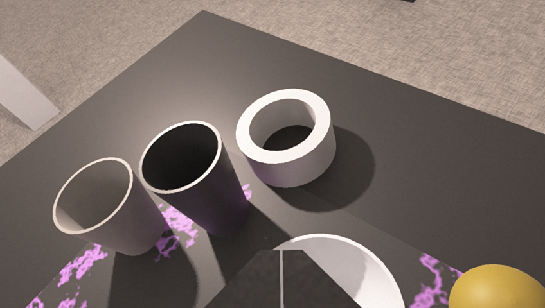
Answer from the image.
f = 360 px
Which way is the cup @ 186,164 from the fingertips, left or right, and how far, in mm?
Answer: Should be 96 millimeters left.
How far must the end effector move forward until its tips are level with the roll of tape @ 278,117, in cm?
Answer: That'd be 31.4 centimeters.
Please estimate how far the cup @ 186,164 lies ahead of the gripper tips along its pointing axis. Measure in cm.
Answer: Something like 23.4 centimeters.
